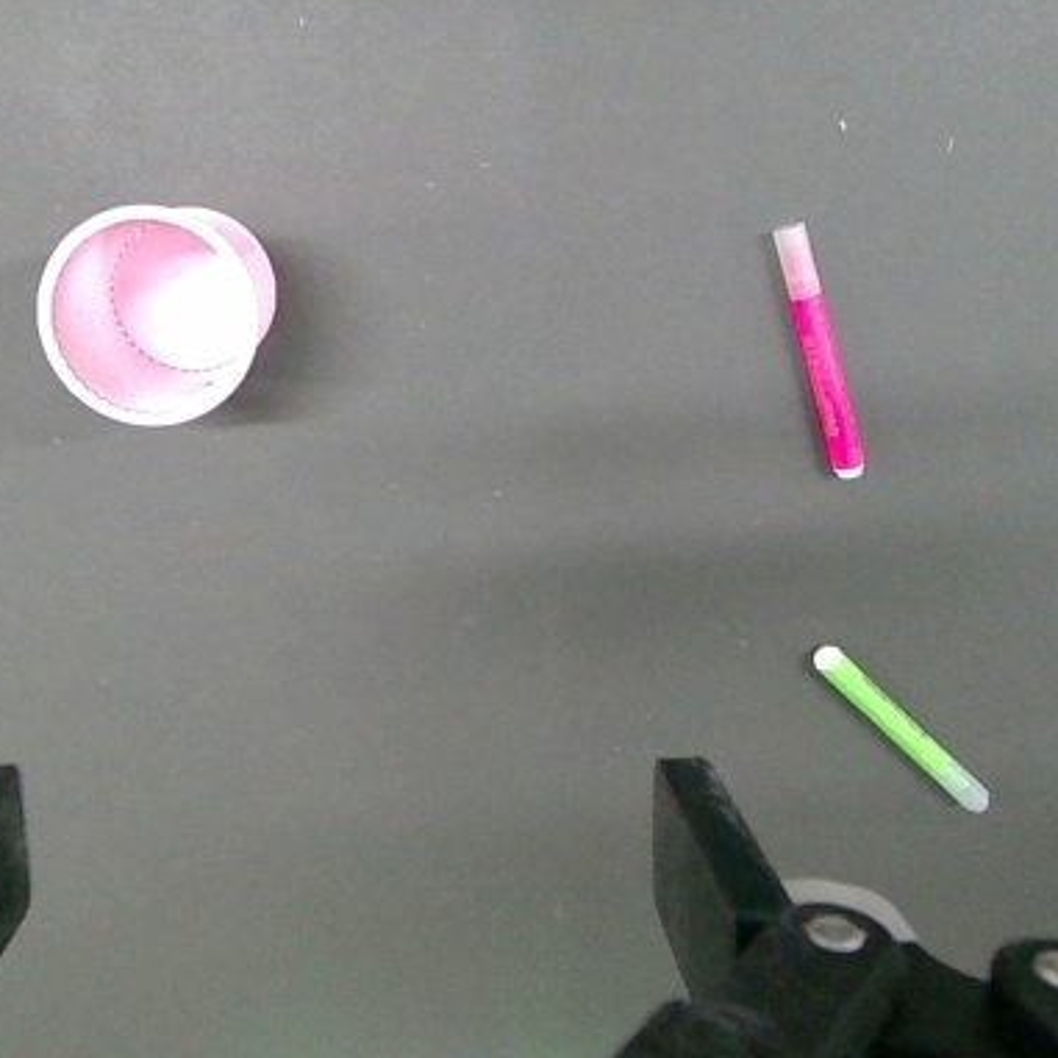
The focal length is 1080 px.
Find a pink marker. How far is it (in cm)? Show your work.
Position in the image: (812, 323)
Edges: (789, 225), (852, 476)
Size in the image = sqrt((852 - 789)**2 + (476 - 225)**2) = 259 px
True size ~ 13.1 cm
Depth = focal length * true size / size in the image = 1080 * 13.1 / 259 = 54.6 cm
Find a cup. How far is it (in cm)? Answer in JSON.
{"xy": [159, 295], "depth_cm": 52.4}
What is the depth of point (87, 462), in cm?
55.0
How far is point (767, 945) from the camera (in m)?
0.10
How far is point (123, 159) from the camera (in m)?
0.52
